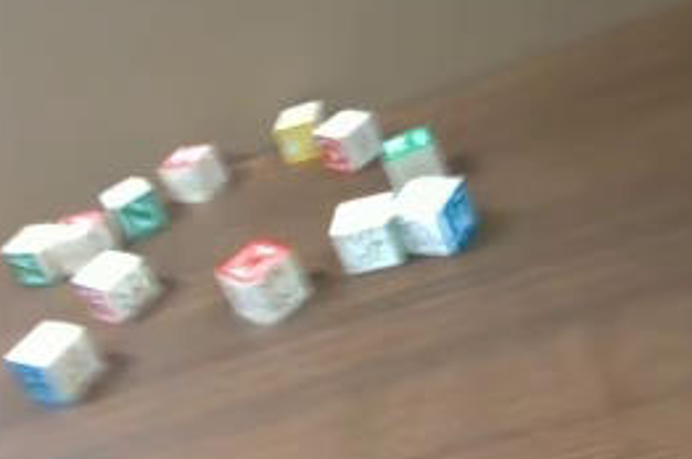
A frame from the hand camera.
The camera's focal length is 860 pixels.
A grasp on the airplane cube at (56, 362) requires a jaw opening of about 4.2 centimetres.
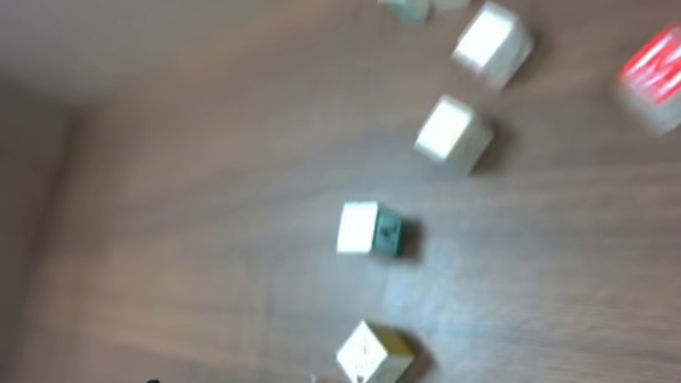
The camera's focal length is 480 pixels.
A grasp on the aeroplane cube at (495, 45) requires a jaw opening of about 4.0 centimetres.
